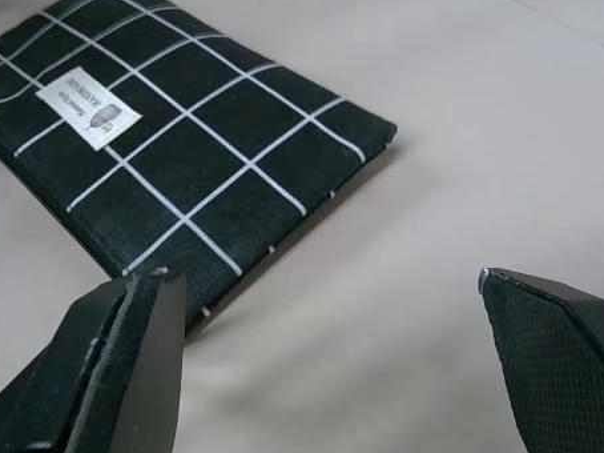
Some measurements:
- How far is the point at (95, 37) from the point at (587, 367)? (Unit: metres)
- 0.267 metres
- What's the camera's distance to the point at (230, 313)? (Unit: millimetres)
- 186 millimetres
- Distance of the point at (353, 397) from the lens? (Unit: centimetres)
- 16.9 centimetres
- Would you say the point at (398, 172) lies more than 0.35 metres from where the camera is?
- no
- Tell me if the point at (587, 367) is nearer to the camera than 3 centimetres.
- no
